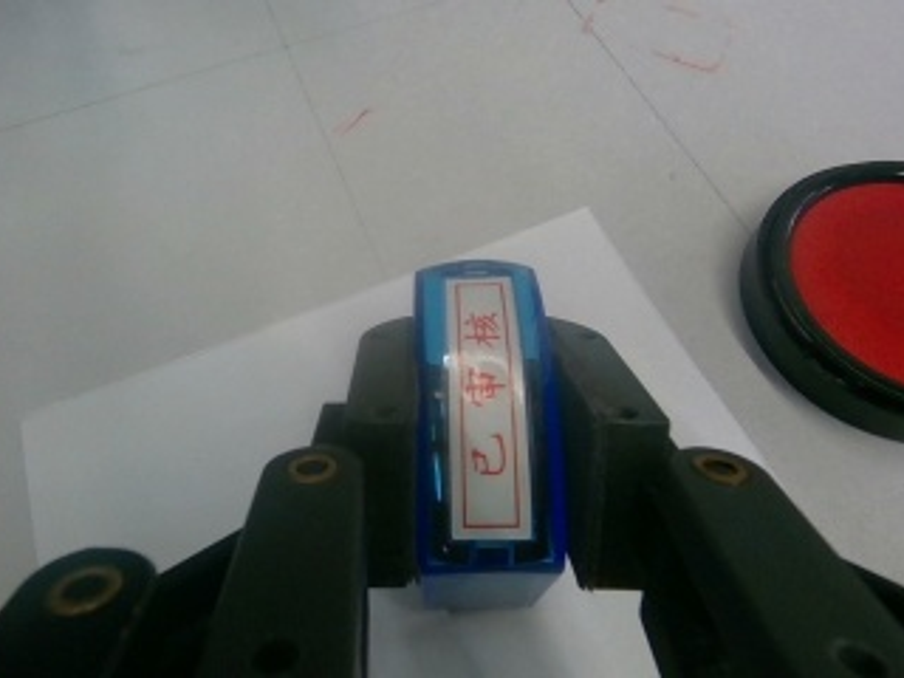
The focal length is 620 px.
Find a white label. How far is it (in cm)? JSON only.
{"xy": [487, 388], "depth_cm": 8.8}
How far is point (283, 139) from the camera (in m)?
0.179
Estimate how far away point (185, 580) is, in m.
0.065
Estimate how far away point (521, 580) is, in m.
0.086
